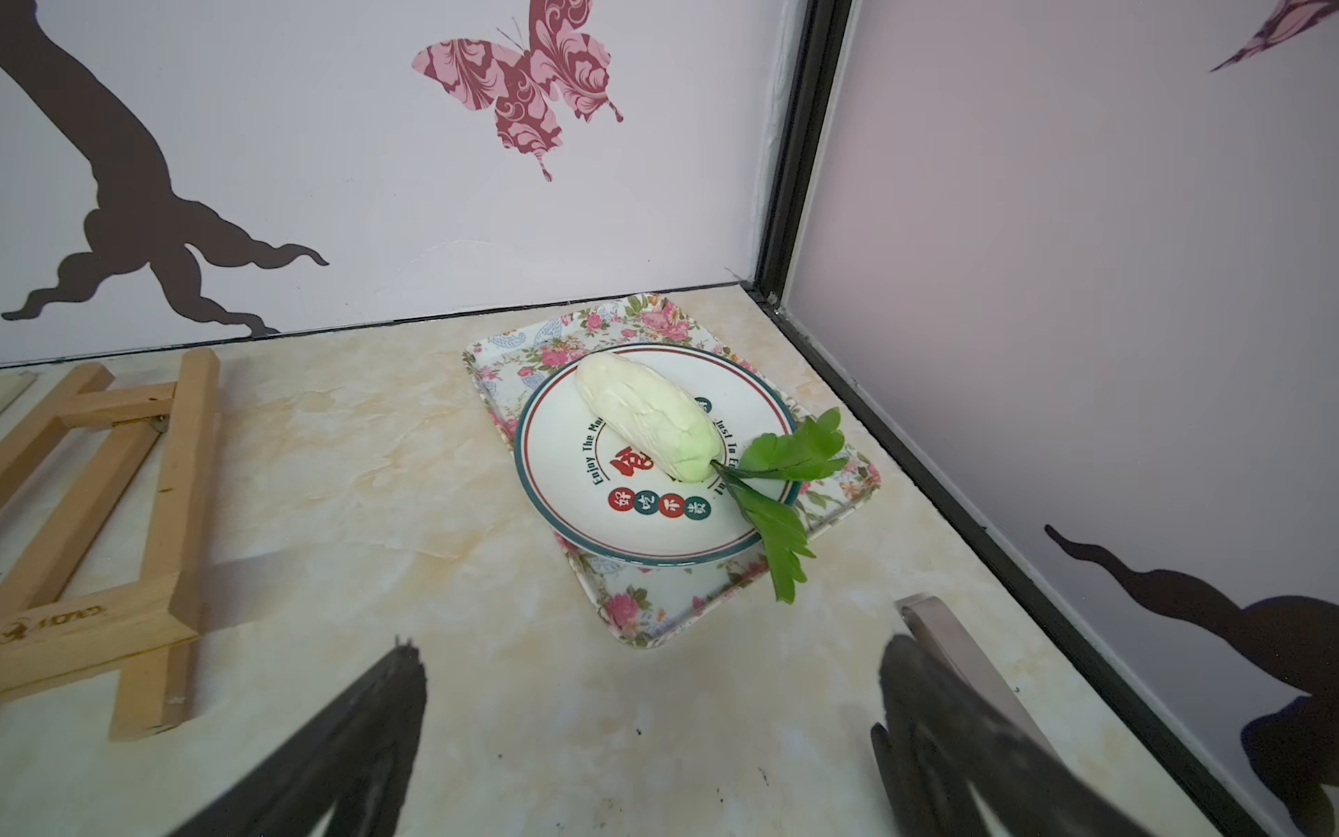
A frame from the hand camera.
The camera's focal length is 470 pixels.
Prompt: i wonder if the white leafy vegetable seen at [653, 413] is wider than 0.09 meters
Response: No

Prompt: Camera-wise, the floral tray seen at [648, 602] or the plate seen at [634, 515], which is closer?
Response: The floral tray

